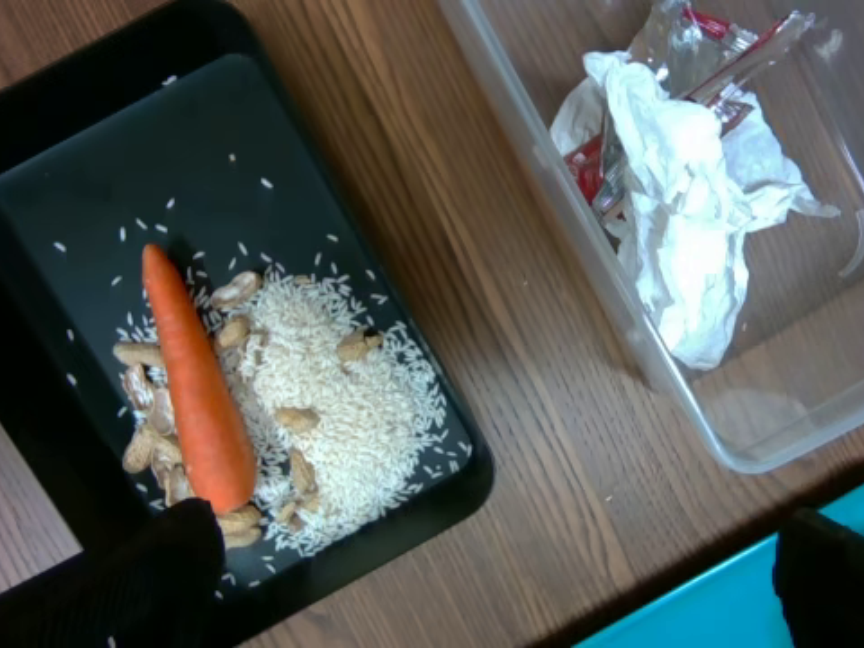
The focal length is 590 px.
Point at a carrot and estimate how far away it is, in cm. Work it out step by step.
Location: (207, 420)
Endpoints: (159, 248), (233, 507)
Apparent size = √((233 - 159)² + (507 - 248)²) = 269 px
Actual size ≈ 13.3 cm
Depth = focal length · actual size / apparent size = 590 · 13.3 / 269 = 29.2 cm
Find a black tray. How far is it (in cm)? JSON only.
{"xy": [63, 161], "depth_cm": 29.1}
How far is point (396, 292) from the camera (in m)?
0.30
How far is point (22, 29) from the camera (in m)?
0.28
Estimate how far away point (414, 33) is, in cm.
30.1
